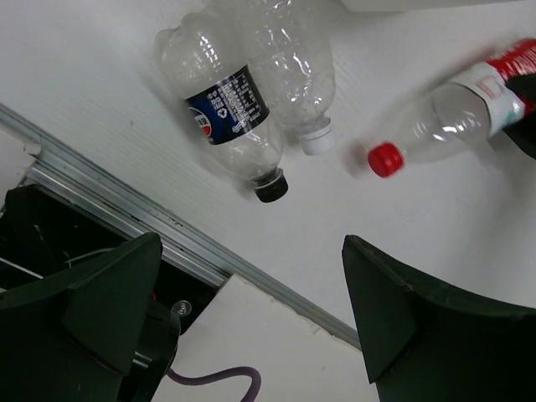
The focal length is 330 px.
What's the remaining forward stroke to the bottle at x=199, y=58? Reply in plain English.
Along where the gripper points, the separation between its tips and the bottle at x=199, y=58 is 13.7 centimetres.

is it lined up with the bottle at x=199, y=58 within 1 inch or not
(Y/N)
N

